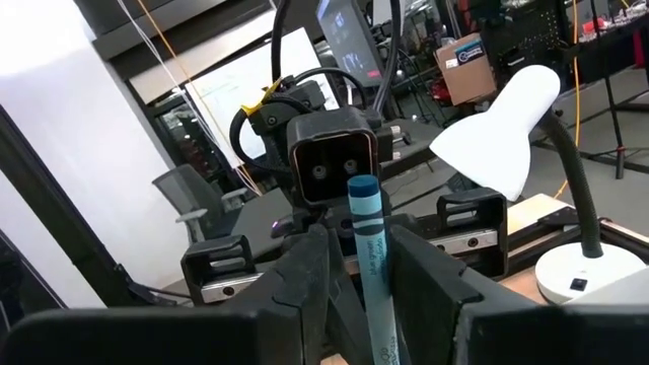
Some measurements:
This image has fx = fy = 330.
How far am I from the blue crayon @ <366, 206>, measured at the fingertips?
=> About 2.4 centimetres
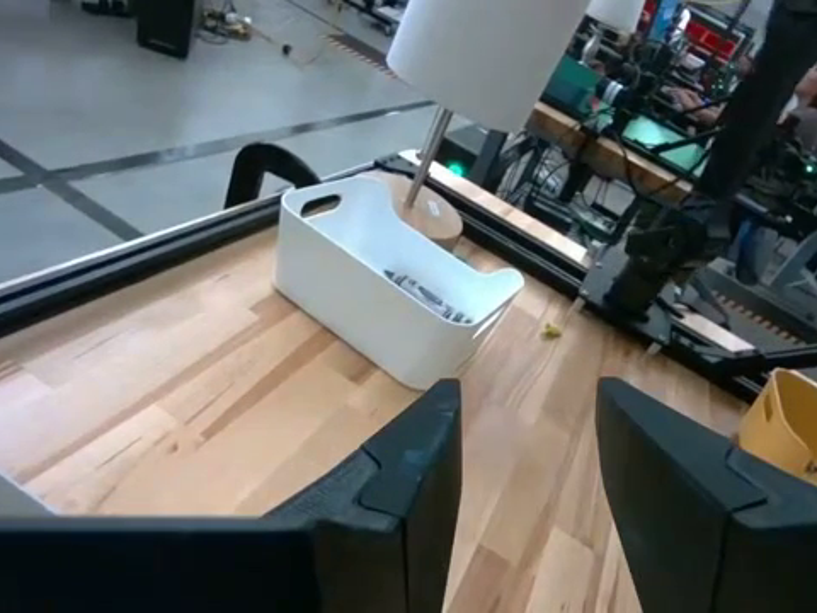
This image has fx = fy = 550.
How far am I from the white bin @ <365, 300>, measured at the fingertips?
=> About 34.2 centimetres
